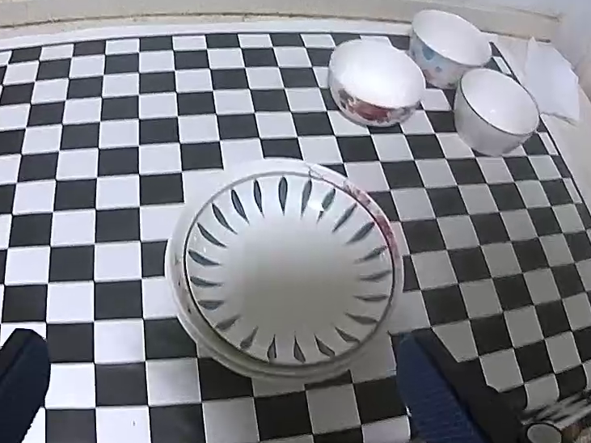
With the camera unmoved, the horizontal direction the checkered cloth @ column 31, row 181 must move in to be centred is right.
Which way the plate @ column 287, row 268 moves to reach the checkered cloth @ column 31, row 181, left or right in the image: left.
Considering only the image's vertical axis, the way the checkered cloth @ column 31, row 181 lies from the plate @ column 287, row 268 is up.
